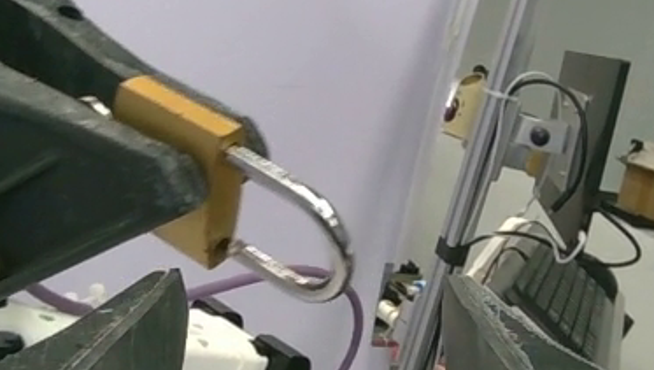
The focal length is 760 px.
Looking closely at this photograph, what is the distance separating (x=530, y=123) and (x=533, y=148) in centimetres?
3.1

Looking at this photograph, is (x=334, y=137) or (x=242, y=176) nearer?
(x=242, y=176)

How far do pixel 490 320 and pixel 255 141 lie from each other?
0.084 meters

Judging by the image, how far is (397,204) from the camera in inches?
40.33

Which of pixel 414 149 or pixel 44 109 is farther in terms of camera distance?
pixel 414 149

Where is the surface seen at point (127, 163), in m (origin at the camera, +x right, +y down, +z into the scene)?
(-0.042, -0.004, 0.163)

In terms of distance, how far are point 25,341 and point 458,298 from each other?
246mm

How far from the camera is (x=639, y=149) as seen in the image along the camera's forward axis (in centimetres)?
296.0

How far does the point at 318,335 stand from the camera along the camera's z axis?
0.968 m

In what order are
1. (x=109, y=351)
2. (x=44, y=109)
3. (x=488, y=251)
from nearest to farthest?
1. (x=109, y=351)
2. (x=44, y=109)
3. (x=488, y=251)

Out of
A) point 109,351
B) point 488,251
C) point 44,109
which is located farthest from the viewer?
point 488,251

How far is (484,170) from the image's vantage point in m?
0.907

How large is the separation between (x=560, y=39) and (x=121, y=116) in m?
3.493

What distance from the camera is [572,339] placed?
850 millimetres

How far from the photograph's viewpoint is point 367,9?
0.924 m

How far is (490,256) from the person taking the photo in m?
0.957

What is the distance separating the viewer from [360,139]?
971mm

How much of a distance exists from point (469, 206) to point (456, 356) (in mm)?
807

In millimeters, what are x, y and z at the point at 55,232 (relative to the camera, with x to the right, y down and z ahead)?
(-64, 11, 179)

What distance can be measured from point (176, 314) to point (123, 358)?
0.104ft

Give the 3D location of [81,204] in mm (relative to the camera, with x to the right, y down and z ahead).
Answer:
(-55, 4, 172)

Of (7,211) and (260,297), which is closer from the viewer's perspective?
(7,211)

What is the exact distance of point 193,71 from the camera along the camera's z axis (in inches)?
33.75
